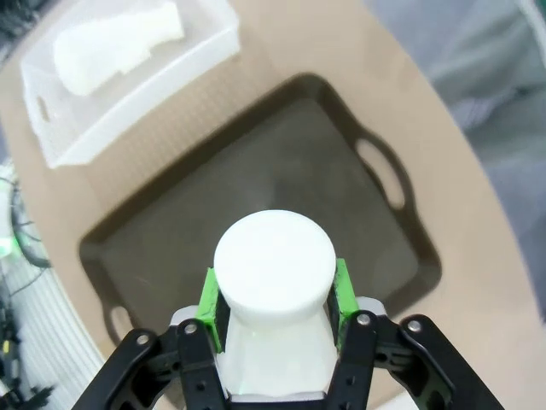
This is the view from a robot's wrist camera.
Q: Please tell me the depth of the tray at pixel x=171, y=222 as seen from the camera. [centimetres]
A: 36.7 centimetres.
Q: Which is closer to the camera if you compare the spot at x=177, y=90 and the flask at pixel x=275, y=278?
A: The flask at pixel x=275, y=278.
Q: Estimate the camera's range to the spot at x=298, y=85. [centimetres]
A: 32.8 centimetres.
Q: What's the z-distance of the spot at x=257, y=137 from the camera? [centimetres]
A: 35.5 centimetres.
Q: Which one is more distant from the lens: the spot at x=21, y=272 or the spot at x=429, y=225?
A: The spot at x=21, y=272.
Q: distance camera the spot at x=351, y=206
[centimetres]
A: 34.8 centimetres.
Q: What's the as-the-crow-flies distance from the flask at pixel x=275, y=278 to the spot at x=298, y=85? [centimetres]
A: 26.9 centimetres.
